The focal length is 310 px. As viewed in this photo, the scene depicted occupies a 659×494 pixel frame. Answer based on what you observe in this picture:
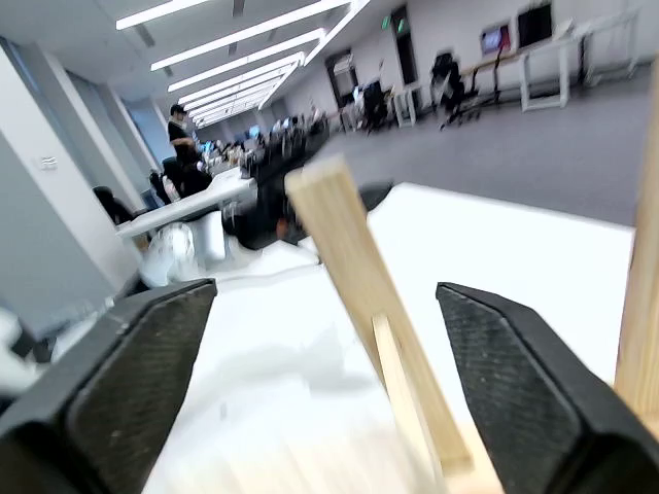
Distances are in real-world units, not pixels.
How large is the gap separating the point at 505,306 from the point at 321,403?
304mm

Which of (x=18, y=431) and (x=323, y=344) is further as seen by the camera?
(x=323, y=344)

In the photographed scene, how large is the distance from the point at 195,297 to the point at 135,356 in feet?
0.087

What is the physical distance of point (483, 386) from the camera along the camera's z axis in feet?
0.245

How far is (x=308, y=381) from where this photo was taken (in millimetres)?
377

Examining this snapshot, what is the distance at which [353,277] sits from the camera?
6.79 inches

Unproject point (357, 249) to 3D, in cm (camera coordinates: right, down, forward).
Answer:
(1.6, -0.9, 16.9)

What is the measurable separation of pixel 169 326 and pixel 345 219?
110 mm

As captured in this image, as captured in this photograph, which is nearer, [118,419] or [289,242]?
[118,419]

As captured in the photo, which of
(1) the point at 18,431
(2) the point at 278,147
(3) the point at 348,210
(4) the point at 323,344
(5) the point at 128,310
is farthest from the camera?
(4) the point at 323,344

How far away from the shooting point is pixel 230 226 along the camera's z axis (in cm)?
31.8

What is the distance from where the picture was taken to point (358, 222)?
0.543 feet

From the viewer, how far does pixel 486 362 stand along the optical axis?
0.073m

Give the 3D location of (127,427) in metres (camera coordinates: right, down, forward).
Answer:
(-0.039, 0.031, 0.060)

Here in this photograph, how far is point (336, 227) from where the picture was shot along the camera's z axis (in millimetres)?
166

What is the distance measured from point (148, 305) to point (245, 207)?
25.0cm

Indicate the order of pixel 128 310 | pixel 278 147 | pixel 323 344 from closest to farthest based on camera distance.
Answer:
pixel 128 310 → pixel 278 147 → pixel 323 344

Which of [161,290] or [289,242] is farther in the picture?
[289,242]

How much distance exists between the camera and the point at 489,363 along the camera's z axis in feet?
0.235

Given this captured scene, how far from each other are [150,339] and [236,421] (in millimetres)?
341

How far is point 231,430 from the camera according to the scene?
1.144 ft

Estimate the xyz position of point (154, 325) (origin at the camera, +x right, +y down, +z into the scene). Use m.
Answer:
(-0.038, 0.013, 0.068)
